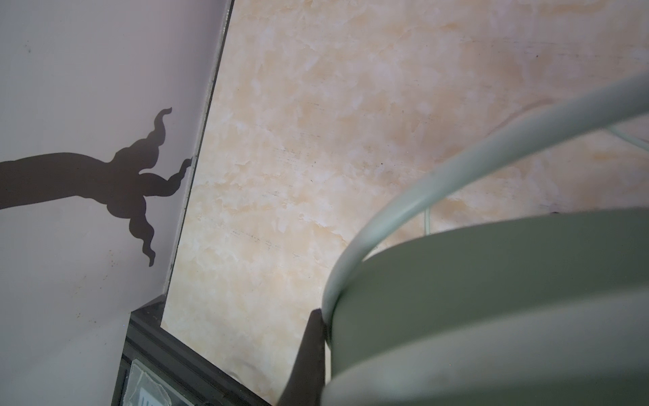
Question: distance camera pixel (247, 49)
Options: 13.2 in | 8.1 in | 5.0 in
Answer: 13.2 in

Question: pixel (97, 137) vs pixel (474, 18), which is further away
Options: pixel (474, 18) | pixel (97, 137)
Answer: pixel (97, 137)

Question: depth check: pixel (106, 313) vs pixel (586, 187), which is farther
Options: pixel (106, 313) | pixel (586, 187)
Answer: pixel (106, 313)

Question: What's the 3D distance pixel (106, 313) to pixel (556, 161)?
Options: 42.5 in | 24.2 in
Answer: 24.2 in

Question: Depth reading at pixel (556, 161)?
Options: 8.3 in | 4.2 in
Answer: 8.3 in

